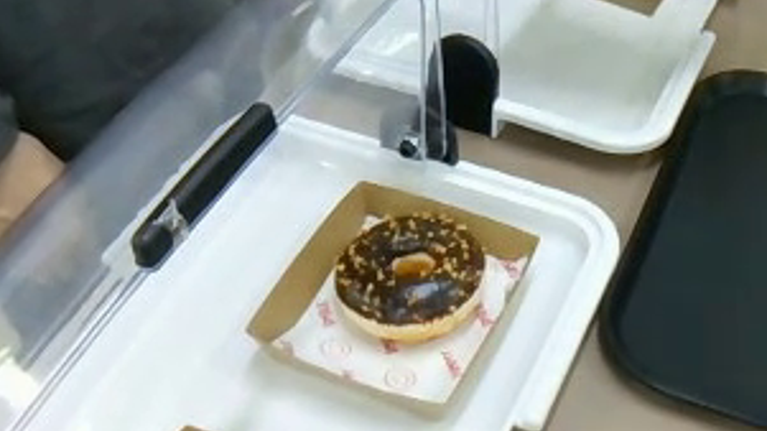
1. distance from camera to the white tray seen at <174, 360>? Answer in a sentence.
Relative to the camera, the white tray seen at <174, 360> sits at a depth of 53.7 centimeters.
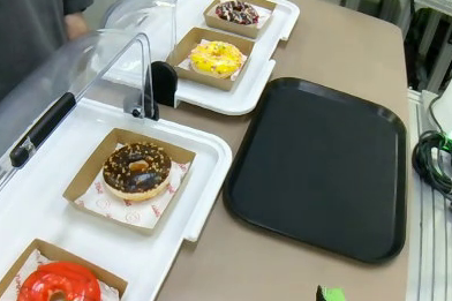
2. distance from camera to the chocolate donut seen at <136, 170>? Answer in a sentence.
Relative to the camera, the chocolate donut seen at <136, 170> sits at a depth of 55.6 centimeters.
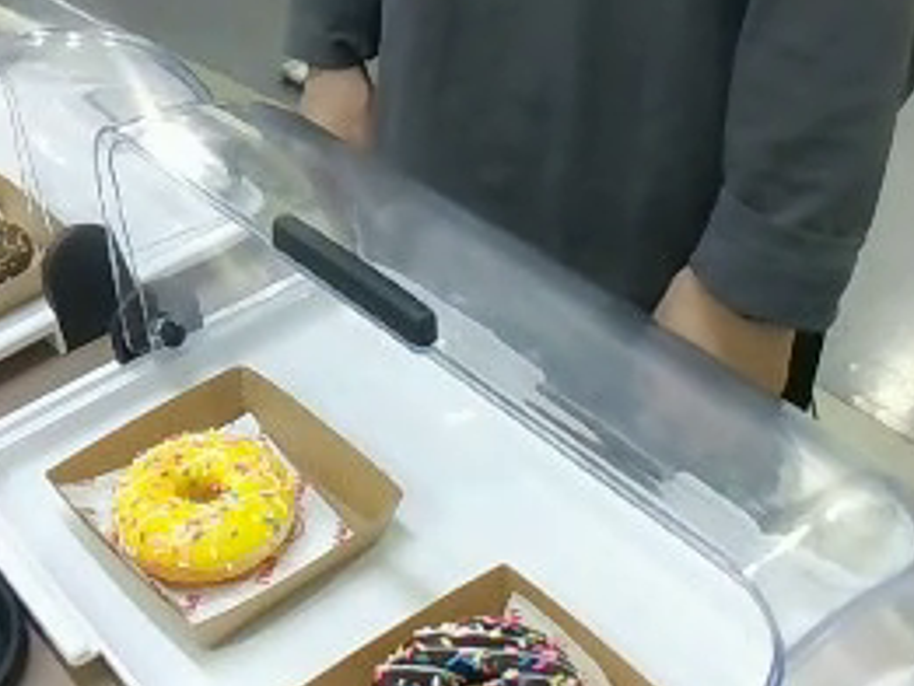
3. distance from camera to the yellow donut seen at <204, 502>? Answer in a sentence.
Relative to the camera, the yellow donut seen at <204, 502> sits at a depth of 62.5 centimeters.
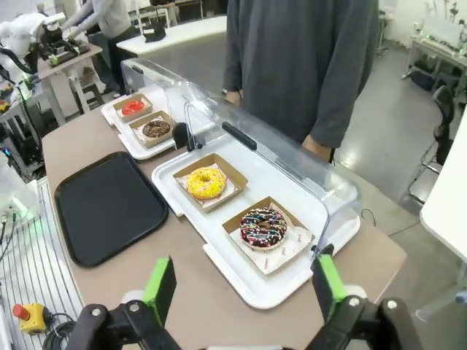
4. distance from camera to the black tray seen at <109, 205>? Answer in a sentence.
Relative to the camera, the black tray seen at <109, 205> sits at a depth of 61.9 centimeters.
